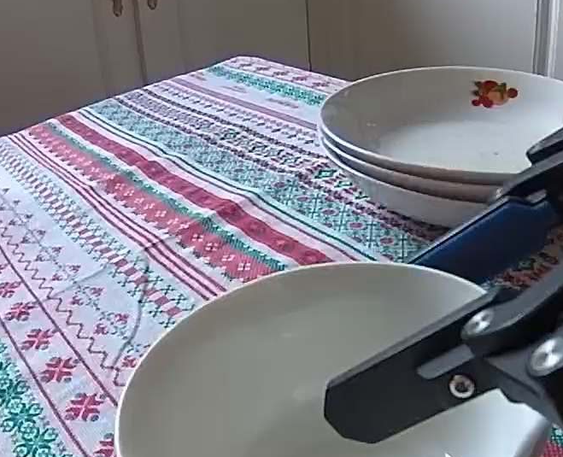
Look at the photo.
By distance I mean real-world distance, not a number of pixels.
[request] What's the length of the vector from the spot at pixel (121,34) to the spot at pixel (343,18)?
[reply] 16.9 inches
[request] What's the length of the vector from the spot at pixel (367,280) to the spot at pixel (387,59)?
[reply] 40.9 inches
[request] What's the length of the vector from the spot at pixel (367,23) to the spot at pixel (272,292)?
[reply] 42.2 inches
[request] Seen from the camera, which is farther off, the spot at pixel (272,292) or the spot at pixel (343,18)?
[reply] The spot at pixel (343,18)
